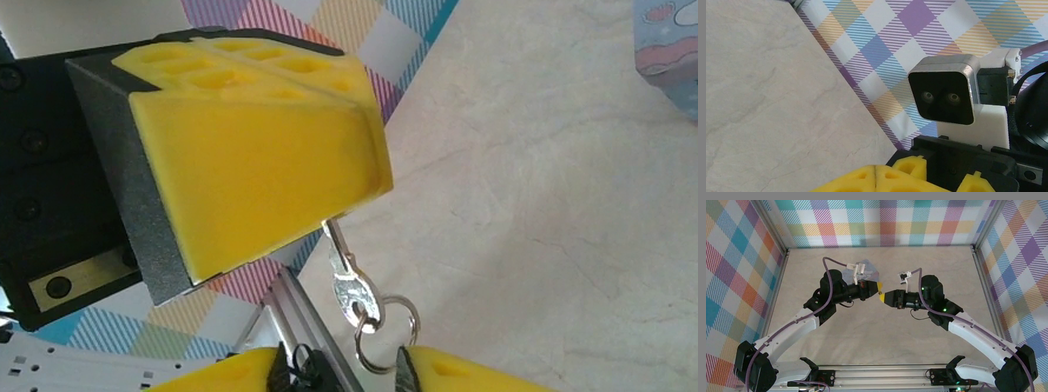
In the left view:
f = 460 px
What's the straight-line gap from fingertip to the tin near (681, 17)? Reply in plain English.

The fingertips are 32.8 cm from the tin near (681, 17).

